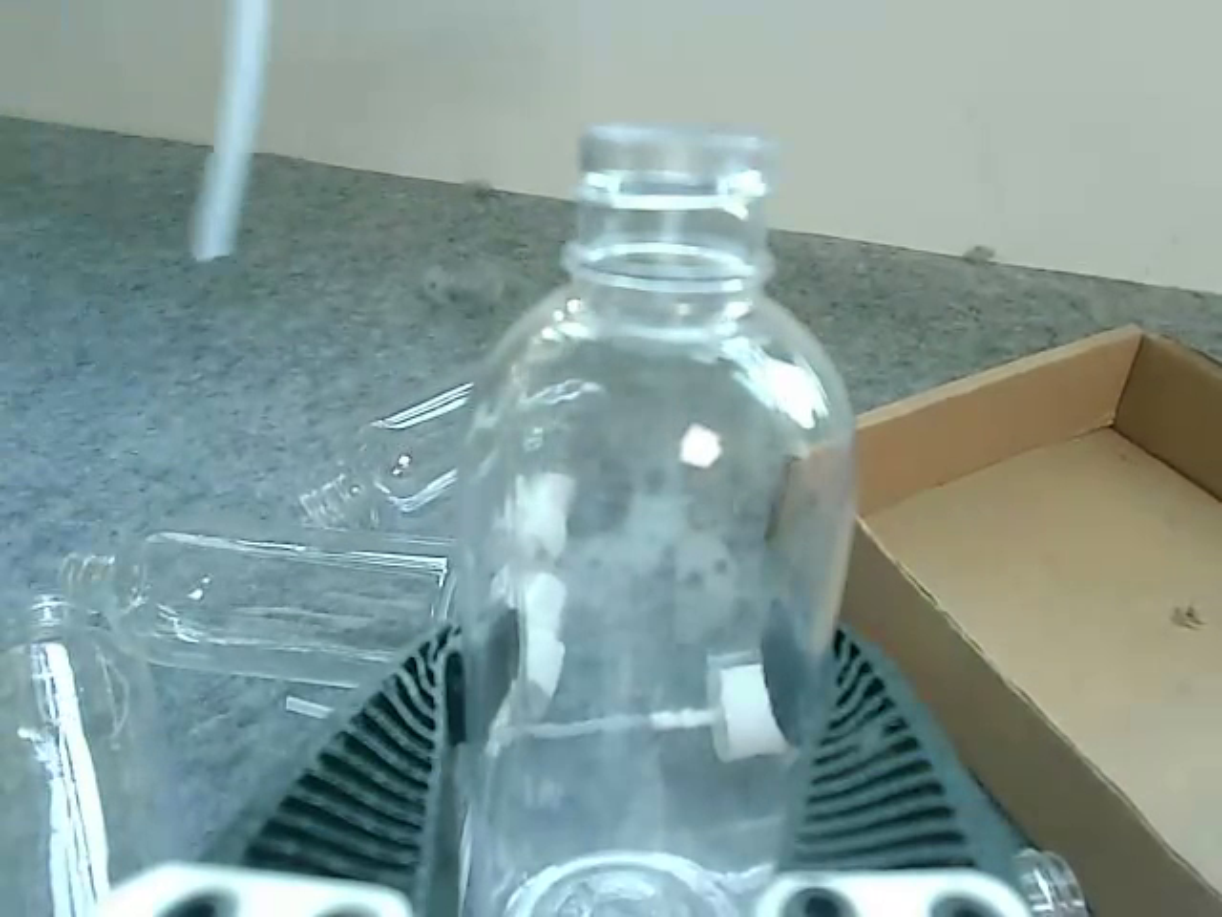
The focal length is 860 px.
**I need the length of the bottle at (x=294, y=602).**
12.1 cm

**Distance of the cardboard box at (x=1037, y=568) relative to the bottle at (x=294, y=602)?**
23.1 cm

